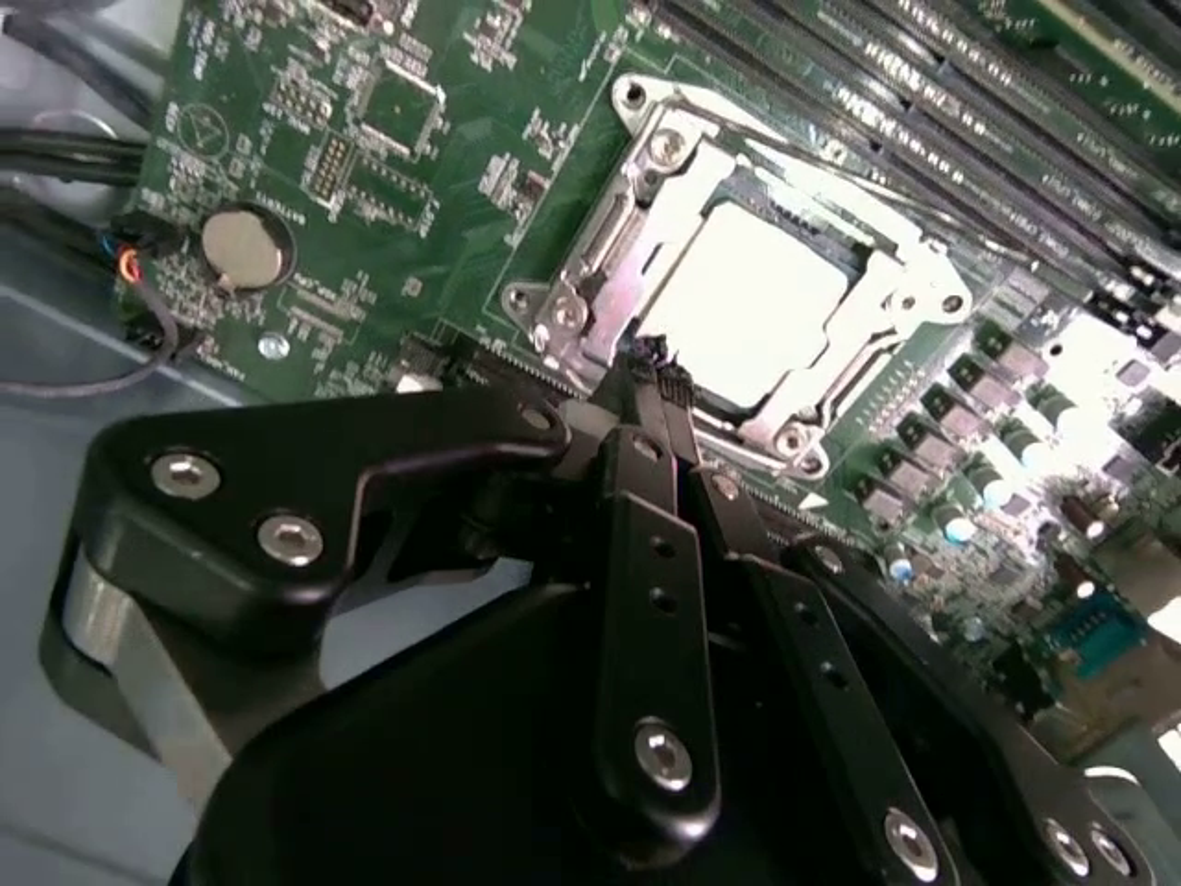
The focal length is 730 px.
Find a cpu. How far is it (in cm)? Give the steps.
Position in the image: (746, 307)
Edges: (699, 383), (794, 238)
Size in the image = √((794 - 699)² + (383 - 238)²) = 173 px
Real size ≈ 4.2 cm
Depth = focal length · real size / size in the image = 730 · 4.2 / 173 = 17.7 cm
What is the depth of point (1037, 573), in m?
0.222
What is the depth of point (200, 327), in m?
0.198
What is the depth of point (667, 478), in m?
0.115
